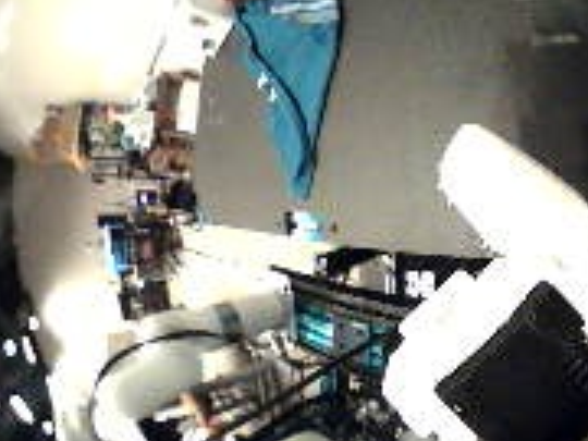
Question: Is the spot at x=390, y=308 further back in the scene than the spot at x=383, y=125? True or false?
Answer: True.

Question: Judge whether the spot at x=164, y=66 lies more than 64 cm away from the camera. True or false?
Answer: True.

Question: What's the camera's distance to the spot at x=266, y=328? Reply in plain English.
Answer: Relative to the camera, the spot at x=266, y=328 sits at a depth of 55.8 cm.

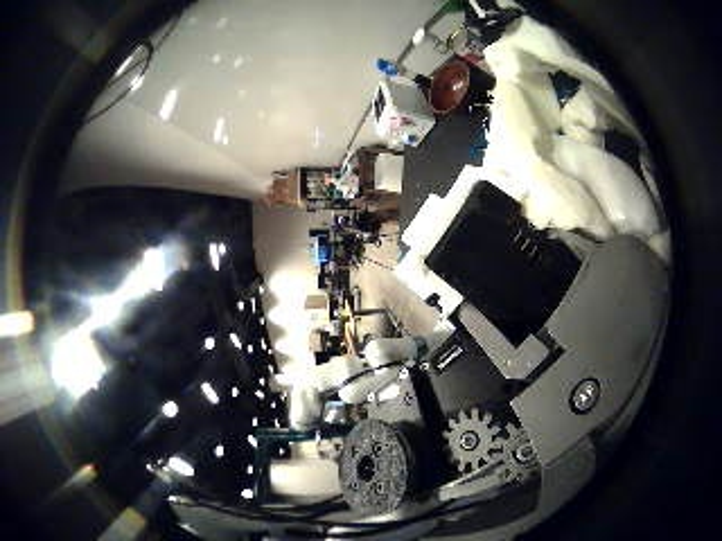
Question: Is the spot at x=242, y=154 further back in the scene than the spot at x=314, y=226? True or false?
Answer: False.

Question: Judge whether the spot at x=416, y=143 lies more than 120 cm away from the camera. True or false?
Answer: False.

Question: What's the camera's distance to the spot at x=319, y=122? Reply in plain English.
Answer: Relative to the camera, the spot at x=319, y=122 sits at a depth of 98.6 cm.

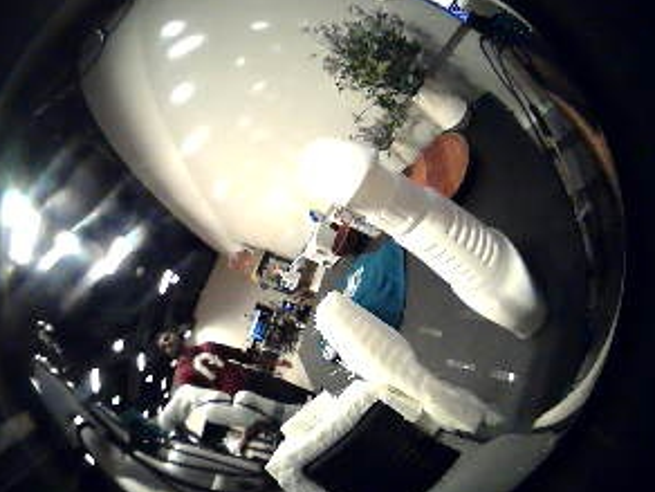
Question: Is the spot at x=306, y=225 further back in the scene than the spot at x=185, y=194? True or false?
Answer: False.

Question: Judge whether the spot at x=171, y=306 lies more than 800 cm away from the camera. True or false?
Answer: False.

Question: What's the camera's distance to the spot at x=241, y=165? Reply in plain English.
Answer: Relative to the camera, the spot at x=241, y=165 sits at a depth of 101.5 cm.

